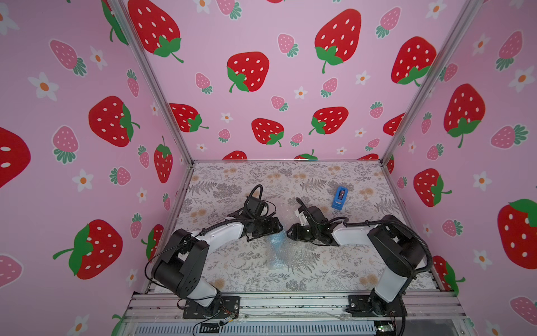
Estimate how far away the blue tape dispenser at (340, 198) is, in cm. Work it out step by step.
Edges: (336, 209), (344, 186)
Actual size ≈ 12.8 cm
Size in pixels = √((344 − 336)² + (209 − 186)²) = 24 px
Focal length ≈ 200 px
Distance from the camera = focal length × actual size ÷ size in pixels = 200 × 12.8 ÷ 24 = 106.7 cm
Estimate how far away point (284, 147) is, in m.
1.20
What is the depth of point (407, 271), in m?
0.47
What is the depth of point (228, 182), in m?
1.14
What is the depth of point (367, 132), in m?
1.13
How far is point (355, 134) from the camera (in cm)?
114.3
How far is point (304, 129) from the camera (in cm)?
111.4
